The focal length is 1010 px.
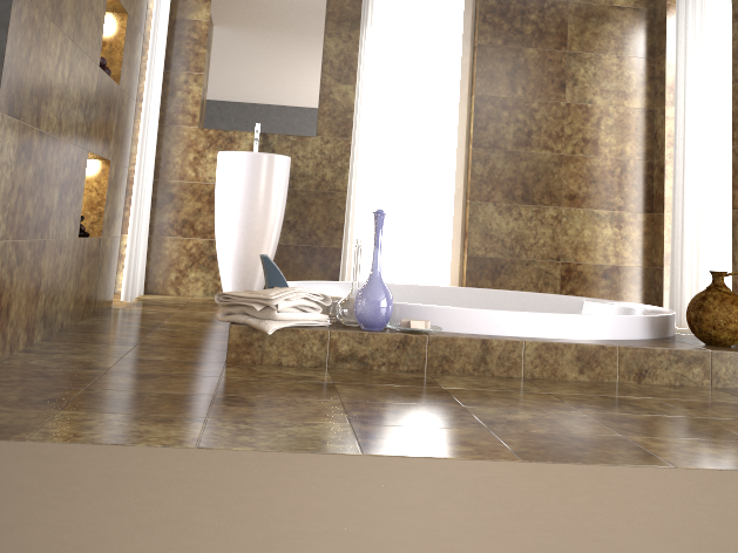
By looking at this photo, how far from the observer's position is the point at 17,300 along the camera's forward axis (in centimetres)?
335

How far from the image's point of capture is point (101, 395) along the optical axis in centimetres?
273

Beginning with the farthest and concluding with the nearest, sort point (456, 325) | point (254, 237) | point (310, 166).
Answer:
1. point (310, 166)
2. point (254, 237)
3. point (456, 325)

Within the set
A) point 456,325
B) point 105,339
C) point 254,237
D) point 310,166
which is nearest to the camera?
point 456,325

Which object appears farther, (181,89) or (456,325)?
(181,89)

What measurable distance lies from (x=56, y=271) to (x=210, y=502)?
2.35 metres

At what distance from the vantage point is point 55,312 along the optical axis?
400 cm

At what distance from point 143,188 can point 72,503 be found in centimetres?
411

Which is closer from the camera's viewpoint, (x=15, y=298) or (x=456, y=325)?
(x=15, y=298)

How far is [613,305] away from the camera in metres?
4.89

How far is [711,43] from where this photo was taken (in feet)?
21.7

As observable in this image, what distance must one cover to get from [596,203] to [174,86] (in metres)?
2.93

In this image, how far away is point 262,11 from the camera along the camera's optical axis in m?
6.61

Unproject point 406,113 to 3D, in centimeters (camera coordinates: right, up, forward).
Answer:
(25, 108, 672)

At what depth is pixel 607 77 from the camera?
22.5 feet

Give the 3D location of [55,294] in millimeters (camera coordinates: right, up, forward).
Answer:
(-1171, -56, 3951)

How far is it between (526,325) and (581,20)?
3.76 metres

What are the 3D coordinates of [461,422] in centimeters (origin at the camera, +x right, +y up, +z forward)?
(23, -35, 266)

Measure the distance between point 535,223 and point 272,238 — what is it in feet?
5.83

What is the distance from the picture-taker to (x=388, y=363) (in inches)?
140

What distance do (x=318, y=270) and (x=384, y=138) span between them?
0.95 m

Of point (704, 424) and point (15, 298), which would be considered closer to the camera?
point (704, 424)

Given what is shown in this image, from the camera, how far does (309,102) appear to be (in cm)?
667
